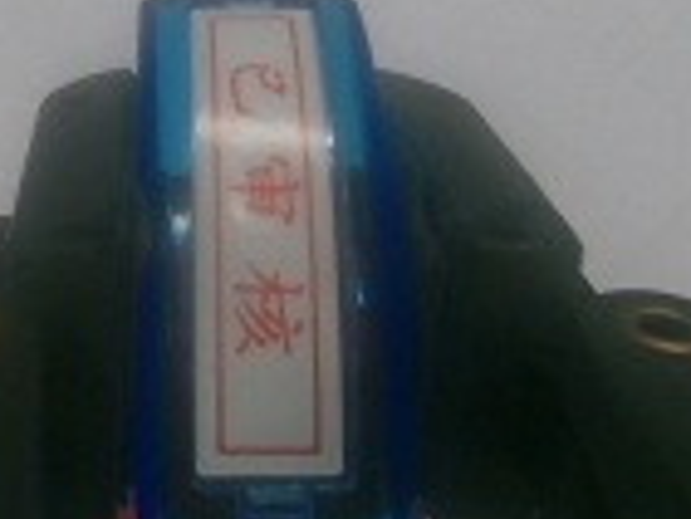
Depth reading at the stamp at pixel [252, 281]?
[1] 88 millimetres [2] 55 millimetres
[1]
At what distance from the camera does the spot at [536, 408] appear?
[1] 46 millimetres [2] 82 millimetres
[2]
the camera and the spot at [448, 340] less than 47 millimetres apart?
[1] No [2] Yes
[1]
How far away does the spot at [316, 222] sit from the point where this was shot?
[1] 156 millimetres [2] 272 millimetres [3] 90 millimetres [4] 51 millimetres
[3]
How far does the camera sit from the spot at [139, 506]?
[1] 161 millimetres [2] 302 millimetres [3] 45 millimetres [4] 85 millimetres
[4]
